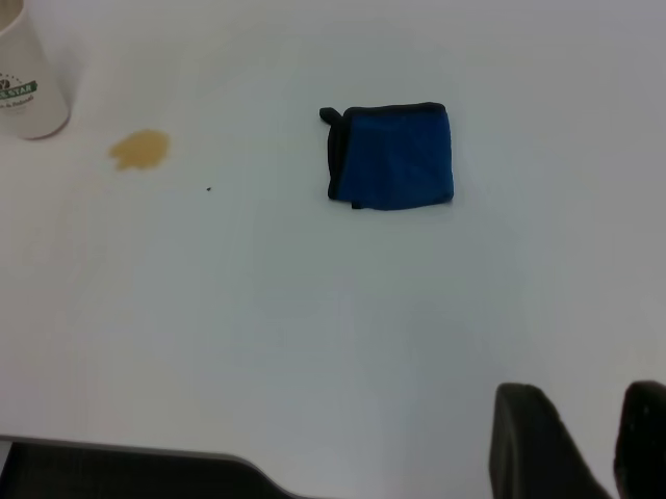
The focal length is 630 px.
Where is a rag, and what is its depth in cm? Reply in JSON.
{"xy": [395, 157], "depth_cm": 58.7}
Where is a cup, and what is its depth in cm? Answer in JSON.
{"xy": [27, 87], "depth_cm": 55.9}
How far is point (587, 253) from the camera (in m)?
0.543
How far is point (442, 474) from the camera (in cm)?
45.9
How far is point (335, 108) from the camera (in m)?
0.633
